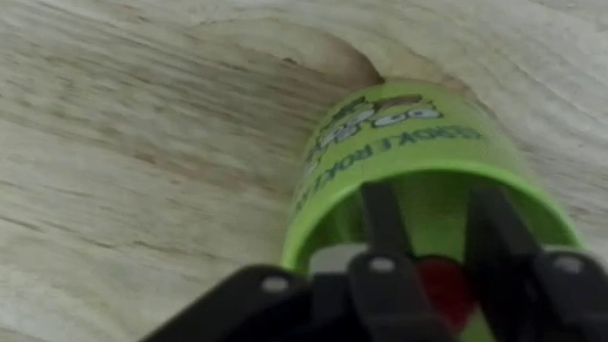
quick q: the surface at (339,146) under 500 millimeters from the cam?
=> Yep.
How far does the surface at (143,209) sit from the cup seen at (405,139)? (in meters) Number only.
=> 0.135
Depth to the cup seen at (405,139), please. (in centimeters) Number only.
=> 20.9
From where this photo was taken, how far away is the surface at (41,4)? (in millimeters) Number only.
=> 276
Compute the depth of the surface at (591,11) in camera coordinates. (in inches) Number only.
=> 10.6
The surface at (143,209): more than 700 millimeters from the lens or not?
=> Nope.
